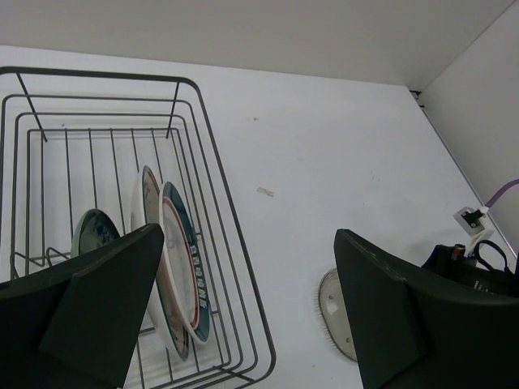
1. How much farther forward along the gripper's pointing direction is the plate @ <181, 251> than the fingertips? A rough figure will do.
Approximately 120 mm.
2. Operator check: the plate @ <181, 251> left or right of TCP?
Left.
